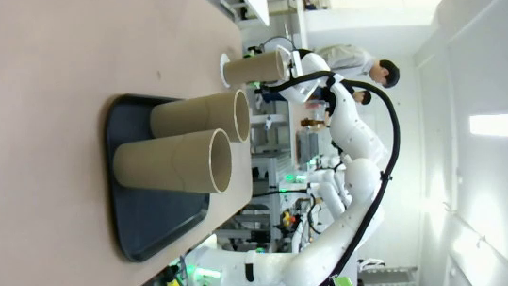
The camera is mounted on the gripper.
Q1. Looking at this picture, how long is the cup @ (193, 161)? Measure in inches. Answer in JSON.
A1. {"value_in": 6.8}

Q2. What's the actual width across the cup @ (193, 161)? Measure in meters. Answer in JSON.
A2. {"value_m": 0.072}

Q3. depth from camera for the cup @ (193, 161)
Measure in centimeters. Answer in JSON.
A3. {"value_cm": 42.1}

